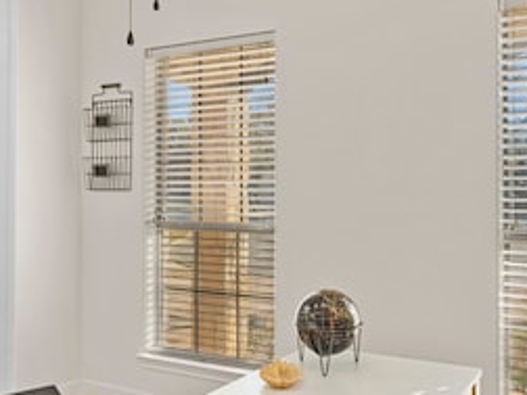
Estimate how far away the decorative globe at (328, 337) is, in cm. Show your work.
Edges: (324, 288), (325, 376)
Physical size ≈ 27.0 cm
Size in the image = sqrt((325 - 324)^2 + (376 - 288)^2) = 88 px
Focal length ≈ 650 px
Depth = focal length * physical size / size in the image = 650 * 27.0 / 88 = 199.4 cm
